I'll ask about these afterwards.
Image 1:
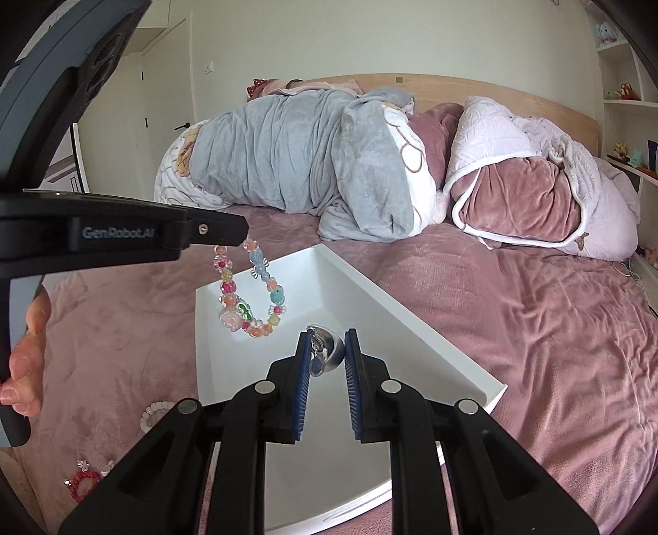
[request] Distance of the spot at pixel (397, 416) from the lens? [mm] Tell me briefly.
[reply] Depth: 63 mm.
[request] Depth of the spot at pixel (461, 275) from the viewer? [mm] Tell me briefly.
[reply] Maybe 396 mm.
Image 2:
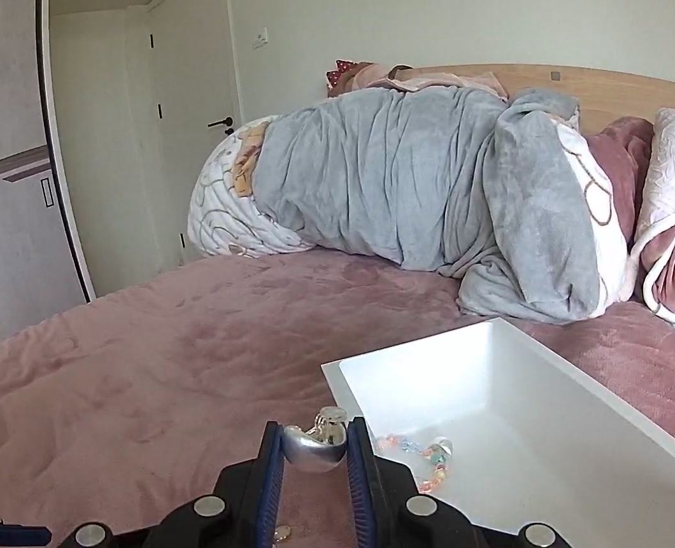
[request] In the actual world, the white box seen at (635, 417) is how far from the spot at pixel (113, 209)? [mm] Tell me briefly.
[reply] Estimated: 2654 mm.
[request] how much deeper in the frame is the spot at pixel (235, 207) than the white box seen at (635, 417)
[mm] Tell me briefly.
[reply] Just about 766 mm.
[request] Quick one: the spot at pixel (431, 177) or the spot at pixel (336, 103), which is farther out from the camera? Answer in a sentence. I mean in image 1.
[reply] The spot at pixel (336, 103) is further.
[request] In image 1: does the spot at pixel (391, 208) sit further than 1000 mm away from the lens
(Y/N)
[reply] N
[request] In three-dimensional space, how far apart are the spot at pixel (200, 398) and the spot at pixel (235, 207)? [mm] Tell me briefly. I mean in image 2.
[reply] Around 588 mm, point to point.
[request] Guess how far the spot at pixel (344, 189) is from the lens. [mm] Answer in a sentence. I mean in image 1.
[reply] Its depth is about 527 mm.
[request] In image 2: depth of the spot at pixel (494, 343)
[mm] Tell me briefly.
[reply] Approximately 354 mm.
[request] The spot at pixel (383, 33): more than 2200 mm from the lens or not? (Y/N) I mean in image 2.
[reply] N
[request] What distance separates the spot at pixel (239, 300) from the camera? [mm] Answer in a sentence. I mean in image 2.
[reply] The spot at pixel (239, 300) sits about 749 mm away.
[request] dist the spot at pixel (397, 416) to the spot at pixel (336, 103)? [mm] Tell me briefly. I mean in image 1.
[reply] Estimated: 802 mm.
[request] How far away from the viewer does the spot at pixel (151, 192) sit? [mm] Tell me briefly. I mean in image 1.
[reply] Around 2057 mm.
